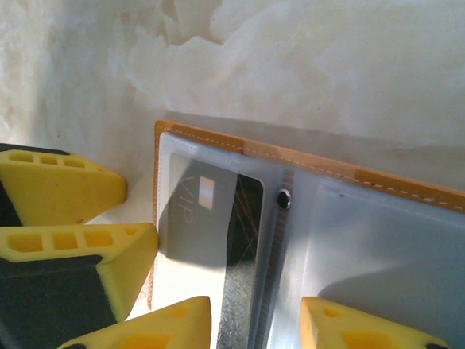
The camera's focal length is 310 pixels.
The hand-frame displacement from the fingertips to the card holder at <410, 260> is 41 mm right, 20 mm up and 2 mm back.
